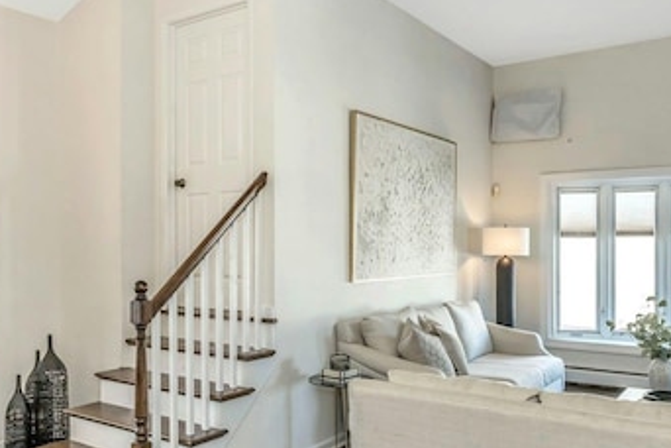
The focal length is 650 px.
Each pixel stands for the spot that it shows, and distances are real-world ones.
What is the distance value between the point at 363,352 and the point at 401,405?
1715 mm

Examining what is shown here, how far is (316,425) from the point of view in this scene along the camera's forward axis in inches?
169

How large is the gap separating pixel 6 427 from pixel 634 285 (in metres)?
5.40

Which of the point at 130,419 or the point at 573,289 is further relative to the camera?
the point at 573,289

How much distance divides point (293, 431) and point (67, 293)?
6.22 feet

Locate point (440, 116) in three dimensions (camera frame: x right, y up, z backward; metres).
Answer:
(0.93, 0.95, -5.85)

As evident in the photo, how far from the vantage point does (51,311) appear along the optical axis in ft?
15.1

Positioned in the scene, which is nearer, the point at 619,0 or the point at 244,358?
the point at 244,358

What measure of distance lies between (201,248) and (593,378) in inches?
174

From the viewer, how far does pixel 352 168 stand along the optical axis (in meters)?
4.63

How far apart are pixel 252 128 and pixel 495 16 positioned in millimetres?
2549

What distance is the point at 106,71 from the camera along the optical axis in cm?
437

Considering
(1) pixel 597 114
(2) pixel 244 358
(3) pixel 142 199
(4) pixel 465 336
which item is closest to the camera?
(2) pixel 244 358

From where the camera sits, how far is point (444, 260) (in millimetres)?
5924

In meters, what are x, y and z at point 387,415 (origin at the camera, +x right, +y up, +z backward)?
(0.19, -0.72, -2.46)

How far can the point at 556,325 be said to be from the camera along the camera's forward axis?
6.55 meters

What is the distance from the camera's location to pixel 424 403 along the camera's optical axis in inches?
93.6

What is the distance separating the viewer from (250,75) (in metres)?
4.11

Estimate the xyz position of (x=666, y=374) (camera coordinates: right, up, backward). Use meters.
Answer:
(2.10, -0.95, -4.22)

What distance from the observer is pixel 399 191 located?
518 centimetres

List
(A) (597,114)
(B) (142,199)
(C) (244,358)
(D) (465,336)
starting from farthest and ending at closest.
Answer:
(A) (597,114)
(D) (465,336)
(B) (142,199)
(C) (244,358)

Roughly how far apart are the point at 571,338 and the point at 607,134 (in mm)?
1986

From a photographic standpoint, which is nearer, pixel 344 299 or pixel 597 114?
pixel 344 299
